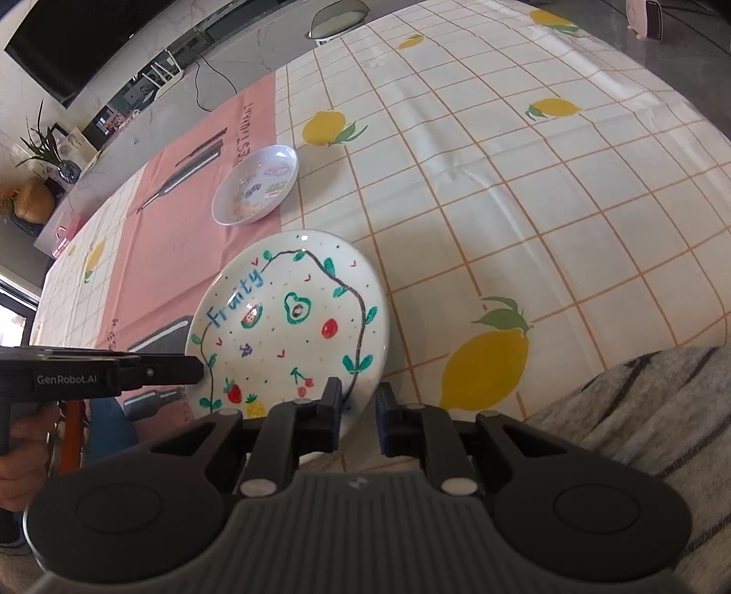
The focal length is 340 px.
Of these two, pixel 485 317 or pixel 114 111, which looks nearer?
pixel 485 317

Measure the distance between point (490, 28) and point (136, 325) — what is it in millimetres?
554

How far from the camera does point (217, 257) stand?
0.963 ft

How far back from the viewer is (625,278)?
15.4 centimetres

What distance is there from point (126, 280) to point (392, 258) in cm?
35.0

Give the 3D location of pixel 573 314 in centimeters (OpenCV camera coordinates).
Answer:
(11.7, 0.3, 16.2)

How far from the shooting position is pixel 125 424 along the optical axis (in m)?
0.237

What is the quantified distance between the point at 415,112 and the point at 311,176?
0.371ft

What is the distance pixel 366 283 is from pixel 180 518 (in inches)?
5.45

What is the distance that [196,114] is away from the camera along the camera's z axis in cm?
144.0

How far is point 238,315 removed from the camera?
0.660 feet

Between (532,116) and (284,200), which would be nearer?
(532,116)

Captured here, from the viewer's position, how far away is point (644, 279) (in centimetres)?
14.9

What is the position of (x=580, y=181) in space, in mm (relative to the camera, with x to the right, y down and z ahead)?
(151, -87, 187)

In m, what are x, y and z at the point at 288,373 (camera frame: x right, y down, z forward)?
(-0.037, 0.034, 0.173)

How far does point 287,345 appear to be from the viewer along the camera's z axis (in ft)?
0.589

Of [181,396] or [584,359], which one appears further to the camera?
[181,396]

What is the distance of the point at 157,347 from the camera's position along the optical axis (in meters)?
0.284

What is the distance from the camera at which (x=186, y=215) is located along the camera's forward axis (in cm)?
35.7

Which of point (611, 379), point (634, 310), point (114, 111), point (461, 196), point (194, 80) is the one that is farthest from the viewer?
point (114, 111)

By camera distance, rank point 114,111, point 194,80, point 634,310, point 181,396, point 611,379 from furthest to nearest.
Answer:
point 114,111 → point 194,80 → point 181,396 → point 634,310 → point 611,379

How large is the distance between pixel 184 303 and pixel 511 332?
272mm

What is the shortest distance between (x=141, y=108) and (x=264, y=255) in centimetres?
195.5
